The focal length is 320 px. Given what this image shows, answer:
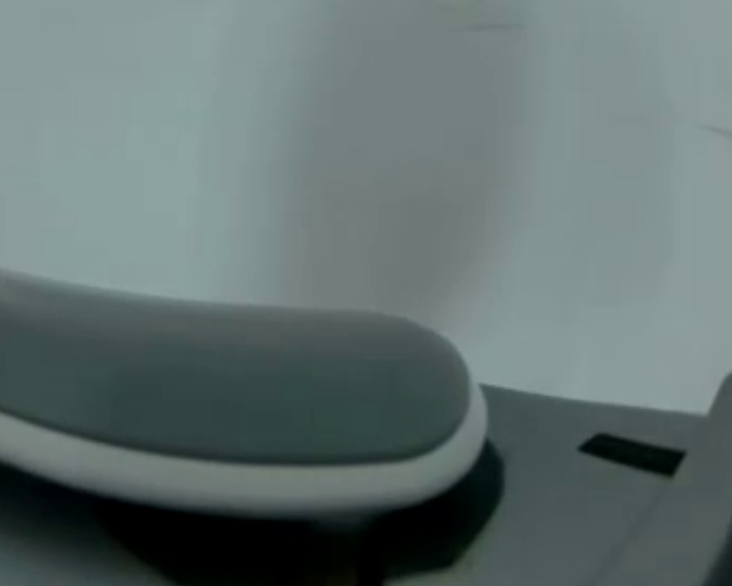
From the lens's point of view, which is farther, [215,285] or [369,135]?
[215,285]

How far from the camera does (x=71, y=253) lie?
360 millimetres

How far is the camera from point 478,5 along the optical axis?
0.775 feet

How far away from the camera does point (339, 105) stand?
28.2 centimetres

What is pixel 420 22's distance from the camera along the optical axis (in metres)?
0.24

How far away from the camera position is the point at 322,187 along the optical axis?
0.33 meters

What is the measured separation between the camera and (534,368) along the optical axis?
46.6 cm

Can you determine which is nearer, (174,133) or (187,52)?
(187,52)

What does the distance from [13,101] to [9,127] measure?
44mm

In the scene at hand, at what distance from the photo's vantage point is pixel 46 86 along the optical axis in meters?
0.23

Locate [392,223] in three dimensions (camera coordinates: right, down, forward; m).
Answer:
(0.030, -0.073, 0.349)

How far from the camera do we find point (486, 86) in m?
0.28

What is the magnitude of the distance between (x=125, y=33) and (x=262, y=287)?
35.5 centimetres

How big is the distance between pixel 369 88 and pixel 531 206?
0.22 m

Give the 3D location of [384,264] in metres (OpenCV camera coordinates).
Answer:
(0.021, -0.032, 0.374)

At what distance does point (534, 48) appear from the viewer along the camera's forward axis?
260mm

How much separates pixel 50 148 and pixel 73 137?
54 millimetres

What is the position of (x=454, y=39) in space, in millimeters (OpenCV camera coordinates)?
(101, -234, 254)

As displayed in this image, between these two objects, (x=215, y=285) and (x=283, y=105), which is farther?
(x=215, y=285)

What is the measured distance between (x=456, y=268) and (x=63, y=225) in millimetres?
542

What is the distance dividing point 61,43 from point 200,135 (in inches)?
9.80
